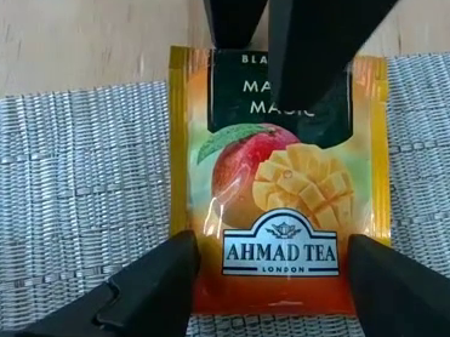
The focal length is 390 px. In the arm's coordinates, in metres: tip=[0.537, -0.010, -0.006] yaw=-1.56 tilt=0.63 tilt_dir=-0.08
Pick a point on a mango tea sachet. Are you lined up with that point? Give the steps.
Mango tea sachet: pixel (274, 207)
Where the gripper would land if it went straight down: (278, 254)
Offset right in the picture ≈ -0.002 m
Offset up in the picture ≈ 0.011 m
Picture right, in the arm's axes = (cos(yaw), sin(yaw)) = (cos(-1.56), sin(-1.56)) = (0.011, -1.000)
Picture up, in the arm's axes = (-sin(yaw), cos(yaw)) = (1.000, 0.011)
Move = offset right · picture right + offset up · picture up = -0.002 · (0.011, -1.000) + 0.011 · (1.000, 0.011) = (0.011, 0.002) m
New position = tip + move = (0.537, -0.010) + (0.011, 0.002) = (0.548, -0.008) m
Length of the move = √(0.011² + 0.002²) = 0.011 m
Lined up (within 0.02 m)? 0.011 < 0.02, so yes
